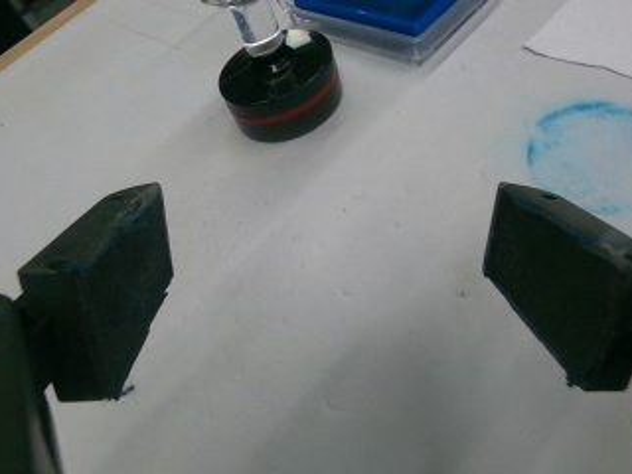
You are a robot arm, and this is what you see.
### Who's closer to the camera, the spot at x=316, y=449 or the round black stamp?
spot at x=316, y=449

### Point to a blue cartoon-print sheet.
Not in view

